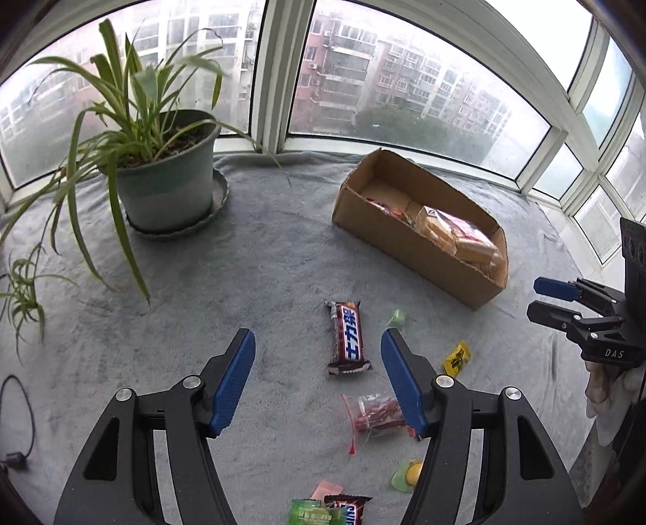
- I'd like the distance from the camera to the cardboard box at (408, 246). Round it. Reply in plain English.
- It's 29 centimeters away.
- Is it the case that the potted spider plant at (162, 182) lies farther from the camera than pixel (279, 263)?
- No.
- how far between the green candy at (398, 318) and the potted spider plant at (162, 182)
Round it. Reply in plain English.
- ~28 centimeters
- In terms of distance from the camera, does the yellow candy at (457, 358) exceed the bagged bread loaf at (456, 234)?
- No.
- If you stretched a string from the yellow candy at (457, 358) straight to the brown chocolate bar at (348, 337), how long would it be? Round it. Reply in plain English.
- I get 14 centimeters.
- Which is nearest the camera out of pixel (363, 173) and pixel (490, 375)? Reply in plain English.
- Going with pixel (490, 375).
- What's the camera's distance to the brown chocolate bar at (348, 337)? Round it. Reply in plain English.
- Looks like 23 centimeters.
